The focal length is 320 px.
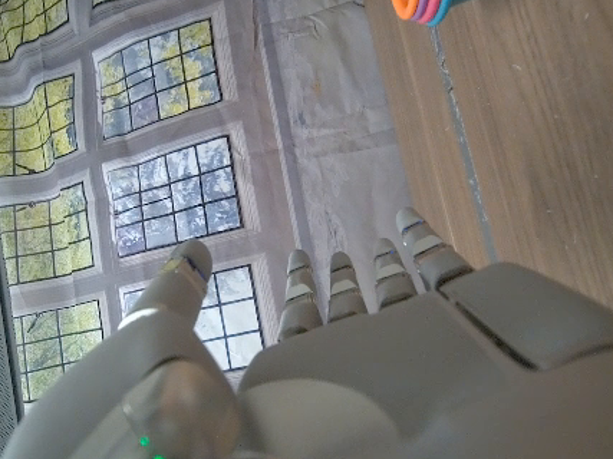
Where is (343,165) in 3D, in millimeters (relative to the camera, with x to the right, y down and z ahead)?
(65, -103, 567)

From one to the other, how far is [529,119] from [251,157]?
46.4 cm

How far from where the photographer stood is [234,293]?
572mm

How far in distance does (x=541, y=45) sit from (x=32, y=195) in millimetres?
916

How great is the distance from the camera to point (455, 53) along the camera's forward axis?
0.273 meters

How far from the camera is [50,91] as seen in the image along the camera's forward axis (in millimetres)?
699

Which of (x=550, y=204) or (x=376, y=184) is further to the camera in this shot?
(x=376, y=184)

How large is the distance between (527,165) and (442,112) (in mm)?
139

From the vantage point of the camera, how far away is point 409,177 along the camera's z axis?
52.3 cm

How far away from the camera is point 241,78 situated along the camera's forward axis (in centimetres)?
61.1

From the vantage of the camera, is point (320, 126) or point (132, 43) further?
point (132, 43)

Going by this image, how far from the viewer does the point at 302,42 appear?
604 millimetres

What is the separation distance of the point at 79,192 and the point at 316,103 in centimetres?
52.1

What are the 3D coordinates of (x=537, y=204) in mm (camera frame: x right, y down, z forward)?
(145, -14, 206)

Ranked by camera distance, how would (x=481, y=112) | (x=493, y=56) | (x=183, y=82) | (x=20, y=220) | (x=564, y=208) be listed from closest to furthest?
(x=564, y=208)
(x=493, y=56)
(x=481, y=112)
(x=183, y=82)
(x=20, y=220)

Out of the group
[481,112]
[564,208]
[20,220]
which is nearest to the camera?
[564,208]

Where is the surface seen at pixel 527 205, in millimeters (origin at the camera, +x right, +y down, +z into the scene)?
(146, -14, 216)

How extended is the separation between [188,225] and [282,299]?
22.0cm

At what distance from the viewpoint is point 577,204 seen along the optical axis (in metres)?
0.171

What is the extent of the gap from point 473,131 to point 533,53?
9.2cm

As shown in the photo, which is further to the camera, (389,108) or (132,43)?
(132,43)

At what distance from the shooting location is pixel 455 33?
0.870 feet

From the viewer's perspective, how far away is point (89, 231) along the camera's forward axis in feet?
2.139
